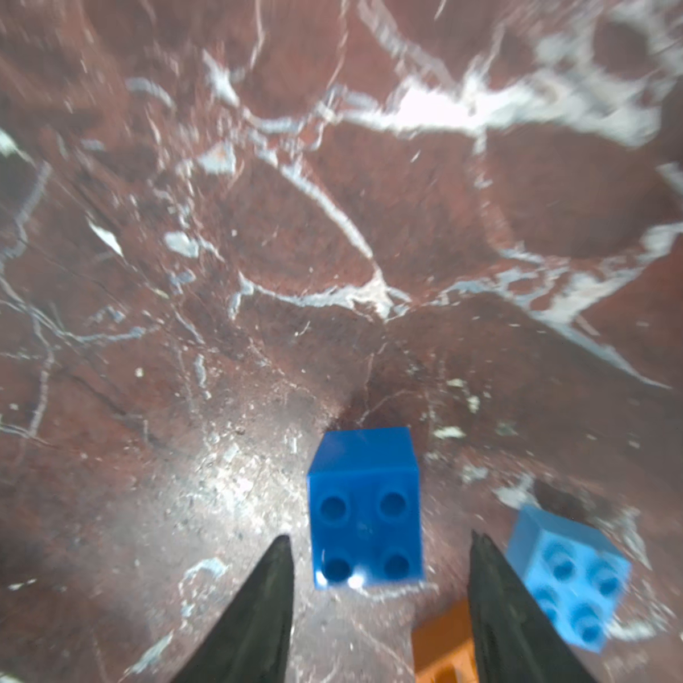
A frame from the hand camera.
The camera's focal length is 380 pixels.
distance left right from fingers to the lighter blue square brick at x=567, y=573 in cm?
Right 6.3 cm.
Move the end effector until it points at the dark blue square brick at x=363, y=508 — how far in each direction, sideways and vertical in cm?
Left 0.5 cm, up 0.0 cm.
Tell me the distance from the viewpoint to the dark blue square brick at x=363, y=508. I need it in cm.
Roughly 10.6 cm.
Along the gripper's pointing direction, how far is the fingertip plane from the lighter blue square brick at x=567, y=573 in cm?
Roughly 2.1 cm.
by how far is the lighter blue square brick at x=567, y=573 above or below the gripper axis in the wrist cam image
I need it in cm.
Down 3.8 cm.
